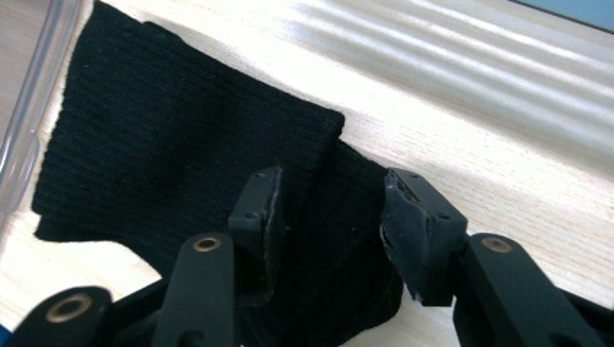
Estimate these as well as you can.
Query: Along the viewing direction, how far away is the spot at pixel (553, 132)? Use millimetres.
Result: approximately 114 millimetres
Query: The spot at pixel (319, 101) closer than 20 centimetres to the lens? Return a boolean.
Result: true
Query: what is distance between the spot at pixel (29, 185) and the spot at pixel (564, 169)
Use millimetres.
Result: approximately 240 millimetres
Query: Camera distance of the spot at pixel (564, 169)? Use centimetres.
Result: approximately 11.3 centimetres
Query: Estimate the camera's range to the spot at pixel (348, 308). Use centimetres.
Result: approximately 9.9 centimetres
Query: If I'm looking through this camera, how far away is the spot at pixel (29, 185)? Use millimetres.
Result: approximately 161 millimetres
